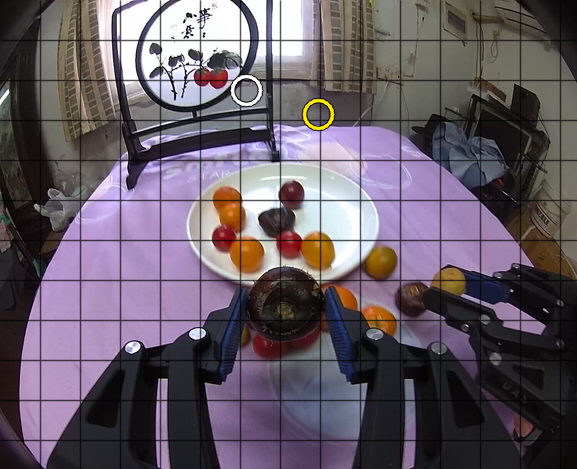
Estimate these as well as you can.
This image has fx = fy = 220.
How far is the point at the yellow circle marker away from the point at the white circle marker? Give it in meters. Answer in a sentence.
The 3D distance between the point at the yellow circle marker and the point at the white circle marker comes to 0.40 m.

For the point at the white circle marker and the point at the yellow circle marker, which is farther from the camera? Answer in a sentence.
For the point at the white circle marker versus the point at the yellow circle marker, the deeper object is the point at the yellow circle marker.

